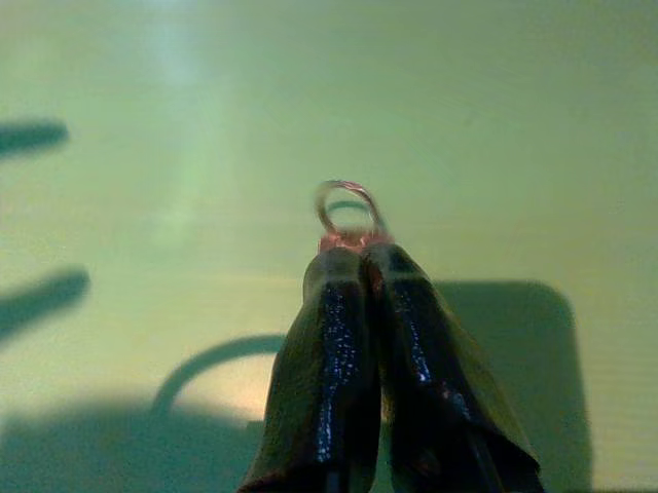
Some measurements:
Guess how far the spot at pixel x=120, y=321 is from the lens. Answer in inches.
In camera coordinates, the spot at pixel x=120, y=321 has a depth of 5.4 in.
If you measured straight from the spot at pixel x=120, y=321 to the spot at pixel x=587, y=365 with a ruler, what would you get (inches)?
The 3D distance between the spot at pixel x=120, y=321 and the spot at pixel x=587, y=365 comes to 5.6 in.
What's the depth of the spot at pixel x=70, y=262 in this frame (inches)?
The estimated depth of the spot at pixel x=70, y=262 from the camera is 5.9 in.
